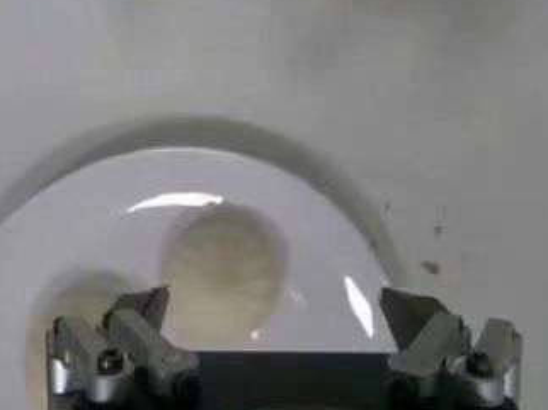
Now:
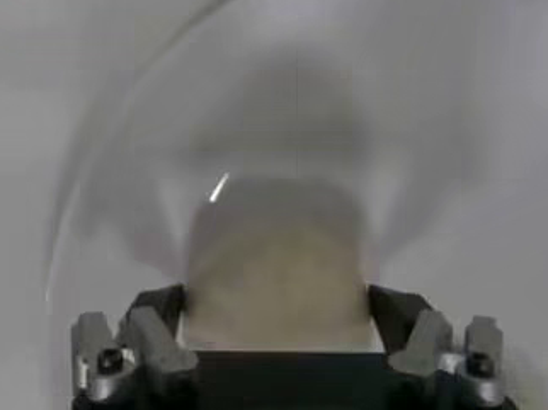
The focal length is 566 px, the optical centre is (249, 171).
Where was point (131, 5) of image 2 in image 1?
[26, 147]
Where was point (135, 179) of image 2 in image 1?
[4, 263]
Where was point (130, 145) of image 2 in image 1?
[4, 241]
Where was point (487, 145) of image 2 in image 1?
[240, 273]
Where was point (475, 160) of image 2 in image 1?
[231, 281]
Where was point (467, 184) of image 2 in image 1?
[224, 295]
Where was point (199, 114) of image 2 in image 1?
[54, 228]
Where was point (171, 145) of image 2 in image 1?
[31, 244]
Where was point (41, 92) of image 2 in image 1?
out of view
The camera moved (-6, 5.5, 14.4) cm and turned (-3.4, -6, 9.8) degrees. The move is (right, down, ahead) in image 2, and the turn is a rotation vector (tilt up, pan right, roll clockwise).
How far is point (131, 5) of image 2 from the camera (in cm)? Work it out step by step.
Same point in image 1: (26, 147)
Lens distortion: small
Without the rotation = (26, 147) rotated by (3.4, 6, -9.8) degrees = (88, 147)
Shift in y = 147 - 5 = 142 px
Pixels from centre = 147 - 171 = -24 px
Depth = (focal length * move down - pixels from centre * move ahead) / shift = (566 * 5.5 - (-24) * 14.4) / 142 = (3113 - (-345.6)) / 142 = 3458.6 / 142 = 24.4 cm
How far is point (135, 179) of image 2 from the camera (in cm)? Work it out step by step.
Same point in image 1: (4, 263)
Lens distortion: small
Without the rotation = (4, 263) rotated by (3.4, 6, -9.8) degrees = (89, 260)
Shift in y = 260 - 179 = 81 px
Pixels from centre = 260 - 171 = 89 px
Depth = (focal length * move down - pixels from centre * move ahead) / shift = (566 * 5.5 - 89 * 14.4) / 81 = (3113 - 1281.6) / 81 = 1831.4 / 81 = 22.6 cm
